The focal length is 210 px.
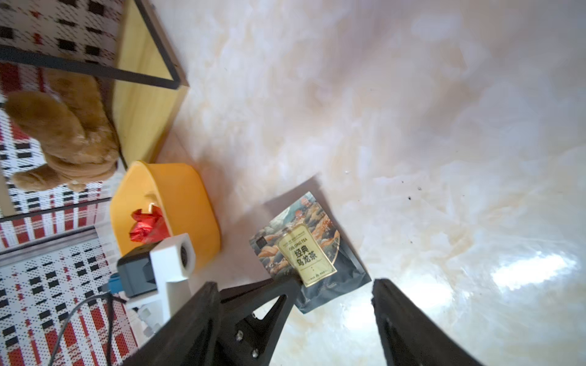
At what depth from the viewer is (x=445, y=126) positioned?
126 mm

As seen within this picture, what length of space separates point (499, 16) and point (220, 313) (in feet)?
0.677

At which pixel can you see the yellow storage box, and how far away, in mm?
(190,190), 266 mm

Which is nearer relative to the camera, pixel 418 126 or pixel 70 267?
pixel 418 126

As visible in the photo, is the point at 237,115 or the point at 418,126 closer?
the point at 418,126

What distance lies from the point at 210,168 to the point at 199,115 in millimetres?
67

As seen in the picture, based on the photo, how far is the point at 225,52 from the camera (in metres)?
0.224

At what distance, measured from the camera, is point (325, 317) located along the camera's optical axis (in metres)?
0.209

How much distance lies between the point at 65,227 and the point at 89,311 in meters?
0.284

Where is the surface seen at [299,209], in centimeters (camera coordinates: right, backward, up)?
(0.7, -20.0, -2.4)

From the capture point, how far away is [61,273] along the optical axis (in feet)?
2.295

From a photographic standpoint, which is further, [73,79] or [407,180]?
[73,79]

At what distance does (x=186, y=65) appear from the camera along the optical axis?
27.1 cm

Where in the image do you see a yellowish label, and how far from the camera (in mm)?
(304, 246), 199 mm

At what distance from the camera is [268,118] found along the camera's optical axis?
0.677ft

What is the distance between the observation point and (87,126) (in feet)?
1.306

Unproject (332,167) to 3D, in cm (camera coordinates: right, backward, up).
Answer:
(3.4, -17.4, 1.3)

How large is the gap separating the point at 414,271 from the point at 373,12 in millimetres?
172

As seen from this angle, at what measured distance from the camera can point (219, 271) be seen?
0.316 meters
